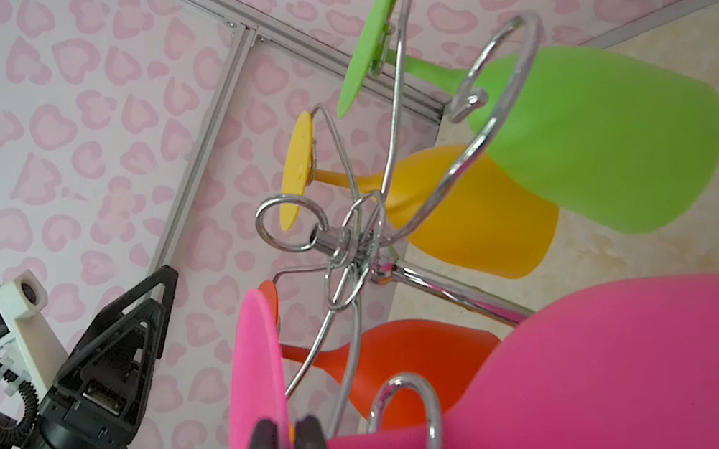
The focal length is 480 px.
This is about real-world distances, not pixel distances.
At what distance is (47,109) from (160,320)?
576mm

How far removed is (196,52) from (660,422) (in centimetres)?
83.2

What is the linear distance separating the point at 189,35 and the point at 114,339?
24.63 inches

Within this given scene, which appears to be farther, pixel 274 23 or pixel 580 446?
pixel 274 23

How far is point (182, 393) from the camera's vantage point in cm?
80.0

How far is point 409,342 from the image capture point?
33.5 cm

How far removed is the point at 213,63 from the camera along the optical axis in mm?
812

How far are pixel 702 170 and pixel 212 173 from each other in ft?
2.316

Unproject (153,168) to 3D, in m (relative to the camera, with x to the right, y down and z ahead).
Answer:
(-0.355, -0.090, 0.776)

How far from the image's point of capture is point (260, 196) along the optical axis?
852 mm

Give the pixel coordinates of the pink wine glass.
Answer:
(678, 432)

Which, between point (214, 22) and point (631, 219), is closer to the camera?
point (631, 219)

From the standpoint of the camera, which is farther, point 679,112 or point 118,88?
point 118,88

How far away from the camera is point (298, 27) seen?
2.731 feet

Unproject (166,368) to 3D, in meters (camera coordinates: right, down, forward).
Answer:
(-0.326, 0.224, 0.788)

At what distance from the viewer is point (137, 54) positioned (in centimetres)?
76.1

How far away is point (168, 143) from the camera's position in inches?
30.90

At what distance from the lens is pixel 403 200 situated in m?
0.324
